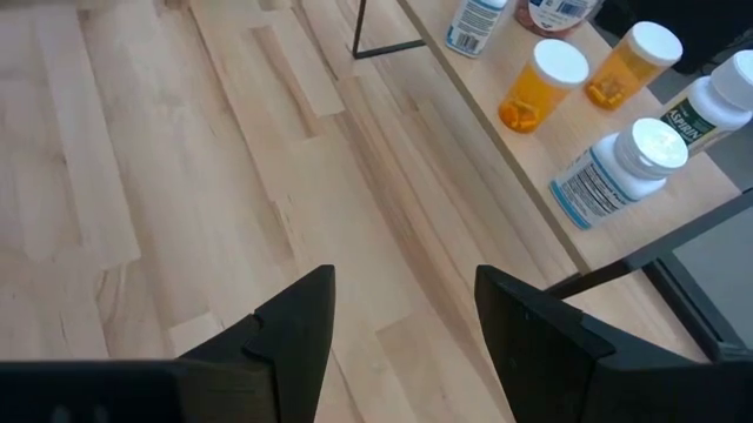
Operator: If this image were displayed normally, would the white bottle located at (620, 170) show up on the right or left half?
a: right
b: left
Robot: a: right
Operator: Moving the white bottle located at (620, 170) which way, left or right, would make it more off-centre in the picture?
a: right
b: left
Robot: a: right
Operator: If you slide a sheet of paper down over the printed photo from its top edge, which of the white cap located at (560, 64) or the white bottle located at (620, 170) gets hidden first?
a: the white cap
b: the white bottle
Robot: a: the white cap
